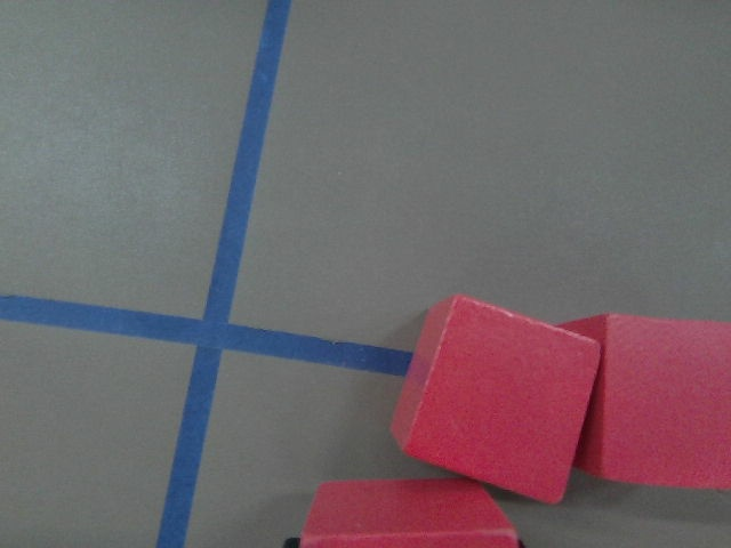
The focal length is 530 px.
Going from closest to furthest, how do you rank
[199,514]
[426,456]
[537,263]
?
1. [426,456]
2. [199,514]
3. [537,263]

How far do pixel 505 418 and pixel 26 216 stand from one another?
7.77 inches

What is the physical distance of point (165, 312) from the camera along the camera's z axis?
20.8 centimetres

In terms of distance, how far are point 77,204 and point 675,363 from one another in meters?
0.225

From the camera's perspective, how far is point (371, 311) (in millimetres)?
212

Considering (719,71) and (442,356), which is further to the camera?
(719,71)

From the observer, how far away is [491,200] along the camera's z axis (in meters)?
0.222

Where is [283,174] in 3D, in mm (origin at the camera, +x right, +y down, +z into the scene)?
(-34, -42, 220)

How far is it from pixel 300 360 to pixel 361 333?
0.085ft

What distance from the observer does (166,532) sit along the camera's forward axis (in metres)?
0.195

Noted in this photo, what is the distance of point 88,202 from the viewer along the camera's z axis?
8.43 inches

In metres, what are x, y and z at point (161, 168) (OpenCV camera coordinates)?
(-0.084, -0.044, 0.218)

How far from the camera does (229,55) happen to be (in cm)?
22.7

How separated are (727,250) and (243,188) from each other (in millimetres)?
204

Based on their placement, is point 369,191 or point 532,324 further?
point 369,191

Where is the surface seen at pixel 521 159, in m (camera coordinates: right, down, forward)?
(0.066, -0.050, 0.225)

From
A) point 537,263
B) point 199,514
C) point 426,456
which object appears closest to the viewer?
point 426,456

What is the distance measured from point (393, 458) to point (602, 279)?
11.2 centimetres

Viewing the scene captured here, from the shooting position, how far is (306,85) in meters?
0.226

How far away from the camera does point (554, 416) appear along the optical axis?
0.161 metres

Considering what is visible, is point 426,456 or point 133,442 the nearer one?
point 426,456

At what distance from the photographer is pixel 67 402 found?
20.1 cm

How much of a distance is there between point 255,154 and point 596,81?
152 mm
